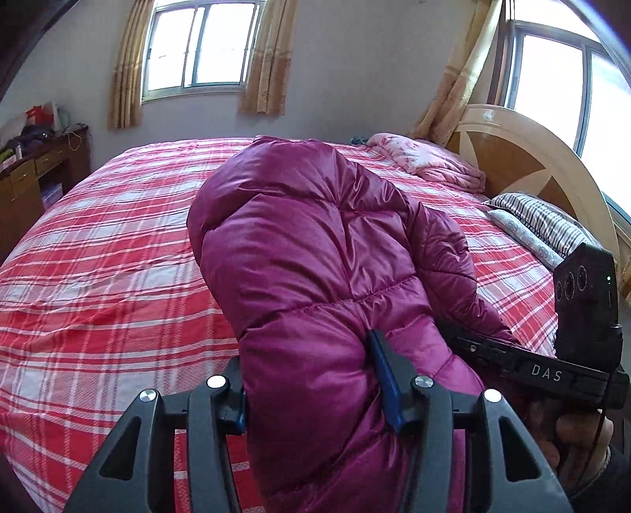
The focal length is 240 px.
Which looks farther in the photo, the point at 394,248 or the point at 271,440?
the point at 394,248

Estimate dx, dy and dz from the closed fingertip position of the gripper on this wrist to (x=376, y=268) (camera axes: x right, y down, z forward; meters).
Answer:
(0.035, -0.037, 0.012)

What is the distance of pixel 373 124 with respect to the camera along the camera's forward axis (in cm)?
196.3

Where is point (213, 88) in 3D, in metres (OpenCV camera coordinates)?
(-0.871, -1.536, 1.452)

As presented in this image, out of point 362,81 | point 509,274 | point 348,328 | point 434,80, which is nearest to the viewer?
point 348,328

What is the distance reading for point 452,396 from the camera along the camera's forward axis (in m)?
0.070

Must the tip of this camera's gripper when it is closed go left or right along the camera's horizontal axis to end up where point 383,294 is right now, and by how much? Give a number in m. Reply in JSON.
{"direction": "right", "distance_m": 0.038}

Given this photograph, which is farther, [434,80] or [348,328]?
[434,80]

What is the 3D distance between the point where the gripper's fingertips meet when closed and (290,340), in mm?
43

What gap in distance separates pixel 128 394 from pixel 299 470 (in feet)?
0.628

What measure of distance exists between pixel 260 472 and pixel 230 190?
13.6 cm

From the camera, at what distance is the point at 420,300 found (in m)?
0.144

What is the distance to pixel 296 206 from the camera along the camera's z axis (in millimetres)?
121

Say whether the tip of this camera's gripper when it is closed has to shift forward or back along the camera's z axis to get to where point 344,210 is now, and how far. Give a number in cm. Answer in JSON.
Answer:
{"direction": "forward", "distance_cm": 2.0}

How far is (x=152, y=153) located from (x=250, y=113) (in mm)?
1163

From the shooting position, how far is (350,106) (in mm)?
1816

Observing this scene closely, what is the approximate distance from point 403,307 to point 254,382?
9.3 cm

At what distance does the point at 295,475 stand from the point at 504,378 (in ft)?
0.469

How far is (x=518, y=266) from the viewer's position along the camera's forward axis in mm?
483

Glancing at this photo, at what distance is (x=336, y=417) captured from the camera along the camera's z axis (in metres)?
0.080

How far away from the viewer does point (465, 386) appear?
3.90 inches

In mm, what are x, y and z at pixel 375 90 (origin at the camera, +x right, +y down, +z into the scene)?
(531, -1688, 1748)

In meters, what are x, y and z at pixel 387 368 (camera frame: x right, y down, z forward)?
(0.027, 0.037, 0.087)

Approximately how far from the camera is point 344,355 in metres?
0.095

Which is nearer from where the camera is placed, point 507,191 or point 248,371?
point 248,371

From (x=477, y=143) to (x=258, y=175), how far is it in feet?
4.851

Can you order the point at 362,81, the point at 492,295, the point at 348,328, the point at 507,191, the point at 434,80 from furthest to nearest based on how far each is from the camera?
the point at 362,81 > the point at 434,80 > the point at 507,191 > the point at 492,295 > the point at 348,328
